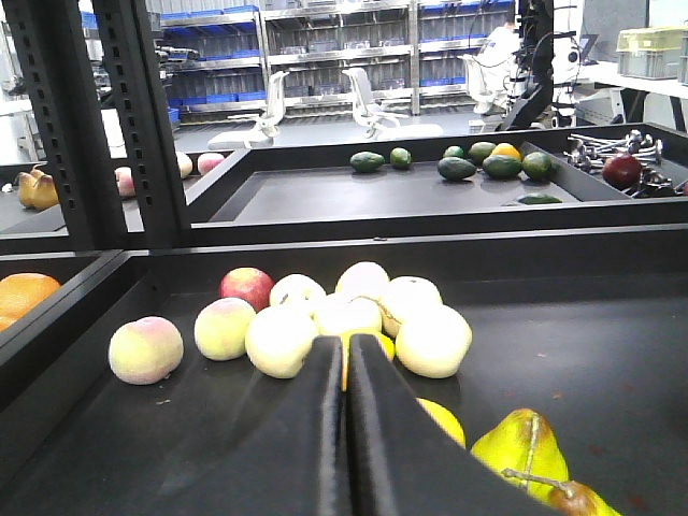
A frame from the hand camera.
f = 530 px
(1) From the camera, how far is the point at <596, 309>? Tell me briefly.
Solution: Maybe 70.3 centimetres.
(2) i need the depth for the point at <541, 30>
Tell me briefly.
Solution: Approximately 223.0 centimetres.
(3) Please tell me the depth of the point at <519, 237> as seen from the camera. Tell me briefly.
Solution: About 78.0 centimetres.
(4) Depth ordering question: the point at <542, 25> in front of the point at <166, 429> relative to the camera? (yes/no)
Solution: No
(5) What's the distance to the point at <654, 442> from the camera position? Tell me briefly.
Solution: Its depth is about 47.3 centimetres.
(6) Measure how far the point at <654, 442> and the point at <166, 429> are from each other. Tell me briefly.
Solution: roughly 46.1 centimetres
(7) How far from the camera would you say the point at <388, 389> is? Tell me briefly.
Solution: About 9.1 centimetres.
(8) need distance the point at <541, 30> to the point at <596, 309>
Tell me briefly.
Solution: My estimate is 187.5 centimetres.
